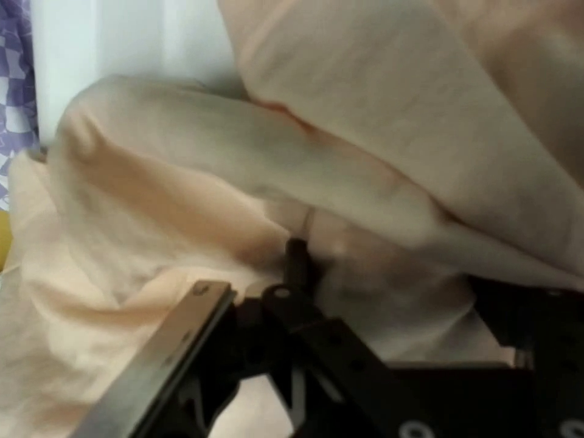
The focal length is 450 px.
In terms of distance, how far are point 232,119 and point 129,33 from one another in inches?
1.81

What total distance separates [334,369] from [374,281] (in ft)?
0.18

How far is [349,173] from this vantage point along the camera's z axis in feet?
0.44

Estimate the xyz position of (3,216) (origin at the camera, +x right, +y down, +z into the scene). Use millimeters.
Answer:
(-221, -2, 352)

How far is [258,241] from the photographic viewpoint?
0.15 meters

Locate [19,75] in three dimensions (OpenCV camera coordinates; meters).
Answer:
(-0.151, -0.080, 0.254)

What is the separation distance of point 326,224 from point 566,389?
0.08 meters

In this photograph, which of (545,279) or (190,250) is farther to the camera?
(190,250)

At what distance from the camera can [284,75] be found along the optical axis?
0.14m

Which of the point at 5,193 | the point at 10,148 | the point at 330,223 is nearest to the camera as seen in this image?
the point at 330,223

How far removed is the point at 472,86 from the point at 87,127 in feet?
0.41

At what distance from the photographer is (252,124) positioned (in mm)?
139

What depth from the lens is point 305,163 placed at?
135 millimetres

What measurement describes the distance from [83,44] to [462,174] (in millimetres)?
127

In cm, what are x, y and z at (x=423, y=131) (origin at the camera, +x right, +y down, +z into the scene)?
(3.9, -2.6, 13.0)

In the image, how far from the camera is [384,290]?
0.13 metres

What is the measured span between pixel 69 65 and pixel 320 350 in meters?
0.13

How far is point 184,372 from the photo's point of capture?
90mm

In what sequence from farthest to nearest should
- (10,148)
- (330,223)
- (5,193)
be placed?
(5,193) → (10,148) → (330,223)

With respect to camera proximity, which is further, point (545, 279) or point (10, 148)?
point (10, 148)

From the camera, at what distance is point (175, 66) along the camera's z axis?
0.507ft

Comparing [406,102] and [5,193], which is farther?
[5,193]

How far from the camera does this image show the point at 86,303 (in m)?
0.17
